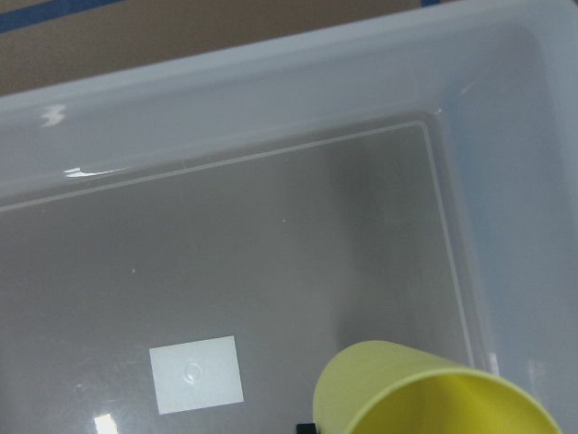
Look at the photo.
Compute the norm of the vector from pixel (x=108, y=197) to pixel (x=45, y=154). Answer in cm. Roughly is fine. ~5 cm
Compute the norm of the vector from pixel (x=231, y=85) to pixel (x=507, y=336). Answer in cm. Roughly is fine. ~18 cm
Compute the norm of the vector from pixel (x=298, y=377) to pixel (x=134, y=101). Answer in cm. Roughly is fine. ~16 cm
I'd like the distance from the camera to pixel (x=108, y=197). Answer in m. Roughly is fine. Pixel (x=108, y=197) sits about 0.22 m away.
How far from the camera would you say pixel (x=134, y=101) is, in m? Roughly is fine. Looks like 0.14 m.
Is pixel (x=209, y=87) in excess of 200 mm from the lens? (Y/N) N.
